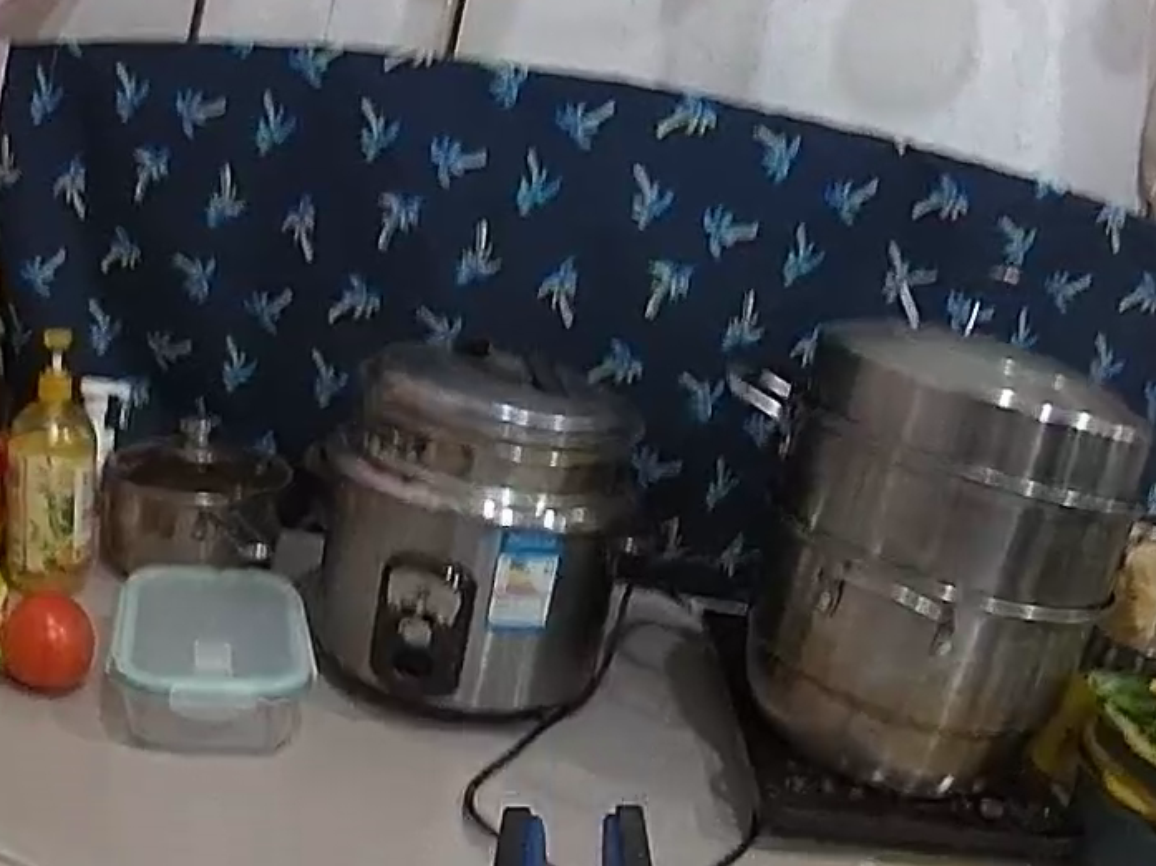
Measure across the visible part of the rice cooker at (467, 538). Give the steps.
True size ≈ 22.7 cm
Edge pixels: (326, 511), (616, 567)
Size in the image = √((616 - 326)² + (567 - 511)²) = 295 px
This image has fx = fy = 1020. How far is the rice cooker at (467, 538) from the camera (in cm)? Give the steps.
Depth = focal length · true size / size in the image = 1020 · 22.7 / 295 = 78.5 cm
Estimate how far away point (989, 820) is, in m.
0.72
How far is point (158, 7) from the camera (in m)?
0.92
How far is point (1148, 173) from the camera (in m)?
1.01
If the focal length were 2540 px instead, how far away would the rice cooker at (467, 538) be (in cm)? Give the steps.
Depth = focal length · true size / size in the image = 2540 · 22.7 / 295 = 195.5 cm
